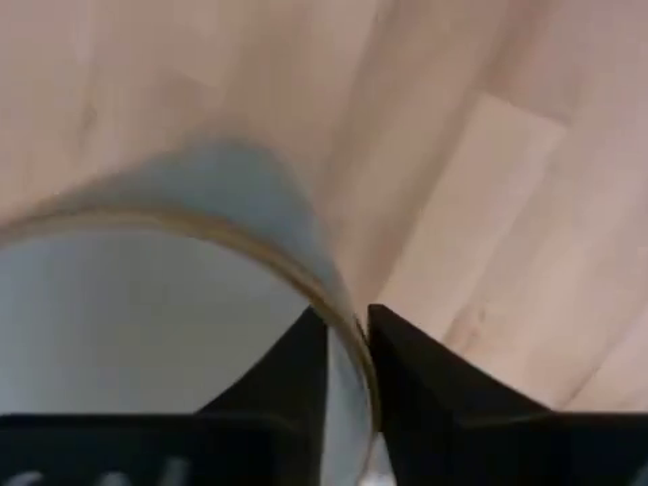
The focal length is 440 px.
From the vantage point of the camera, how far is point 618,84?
0.180 m

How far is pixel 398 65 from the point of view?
0.170 metres

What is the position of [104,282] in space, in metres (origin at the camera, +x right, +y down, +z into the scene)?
(-0.100, 0.018, 0.195)

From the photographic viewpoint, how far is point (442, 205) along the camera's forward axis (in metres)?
0.194

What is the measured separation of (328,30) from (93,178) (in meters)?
0.111

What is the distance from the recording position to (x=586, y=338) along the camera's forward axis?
9.11 inches

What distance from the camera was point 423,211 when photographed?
195mm

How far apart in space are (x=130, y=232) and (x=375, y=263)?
0.362 ft

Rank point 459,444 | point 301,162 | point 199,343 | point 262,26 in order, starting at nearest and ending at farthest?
point 459,444, point 262,26, point 301,162, point 199,343

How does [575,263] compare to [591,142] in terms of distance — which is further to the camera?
[575,263]

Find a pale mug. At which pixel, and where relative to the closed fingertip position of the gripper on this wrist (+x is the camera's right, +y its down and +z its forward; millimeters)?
(112, 336), offset (-108, 25, 96)

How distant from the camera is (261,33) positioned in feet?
0.529

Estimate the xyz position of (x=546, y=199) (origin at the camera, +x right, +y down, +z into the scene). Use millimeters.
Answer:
(99, -20, 198)

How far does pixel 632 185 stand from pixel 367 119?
125 millimetres

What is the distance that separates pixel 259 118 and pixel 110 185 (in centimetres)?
6.9

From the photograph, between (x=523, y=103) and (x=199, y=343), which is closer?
(x=523, y=103)

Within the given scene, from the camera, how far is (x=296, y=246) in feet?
0.644

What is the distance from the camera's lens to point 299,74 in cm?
16.8
